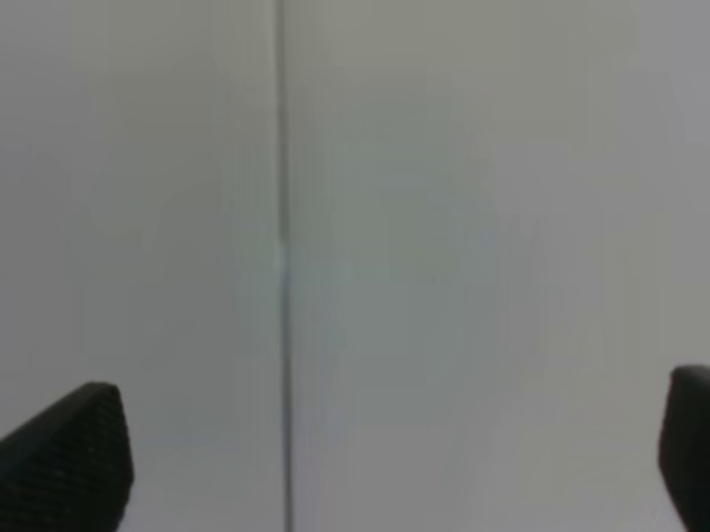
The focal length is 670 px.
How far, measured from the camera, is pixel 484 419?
0.478 meters

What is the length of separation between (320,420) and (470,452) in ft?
0.363

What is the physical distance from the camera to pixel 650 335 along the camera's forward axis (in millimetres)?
456

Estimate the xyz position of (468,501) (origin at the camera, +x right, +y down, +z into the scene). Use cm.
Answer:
(8.1, 17.2, 48.3)

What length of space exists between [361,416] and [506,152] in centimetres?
21.4

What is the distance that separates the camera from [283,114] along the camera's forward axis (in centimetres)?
49.3

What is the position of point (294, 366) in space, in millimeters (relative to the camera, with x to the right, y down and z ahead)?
(-45, 79, 499)

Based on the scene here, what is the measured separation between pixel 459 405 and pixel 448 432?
0.071 feet

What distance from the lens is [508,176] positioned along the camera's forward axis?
0.465m

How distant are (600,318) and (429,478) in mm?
165

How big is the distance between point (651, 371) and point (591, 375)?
38 mm

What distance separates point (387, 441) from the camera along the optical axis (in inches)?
19.29

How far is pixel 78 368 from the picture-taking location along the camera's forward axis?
410mm

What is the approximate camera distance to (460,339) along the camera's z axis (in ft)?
1.566

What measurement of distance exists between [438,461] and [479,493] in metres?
0.036

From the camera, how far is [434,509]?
487 mm

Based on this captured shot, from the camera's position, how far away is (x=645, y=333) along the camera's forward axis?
0.456 meters

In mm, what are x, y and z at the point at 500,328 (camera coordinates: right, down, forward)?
(102, 48, 472)
